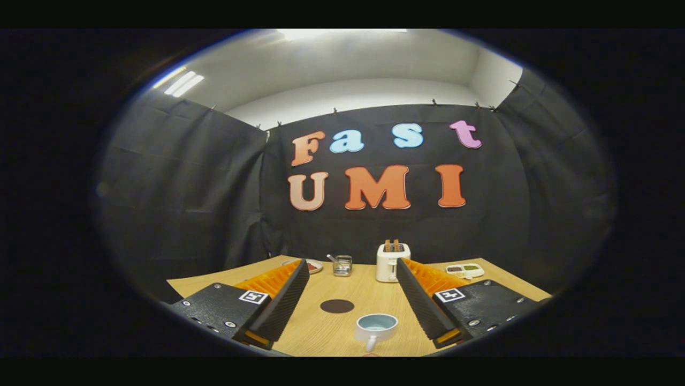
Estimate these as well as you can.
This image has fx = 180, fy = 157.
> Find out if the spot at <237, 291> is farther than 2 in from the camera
Yes.
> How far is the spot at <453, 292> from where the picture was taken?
Roughly 0.064 m.
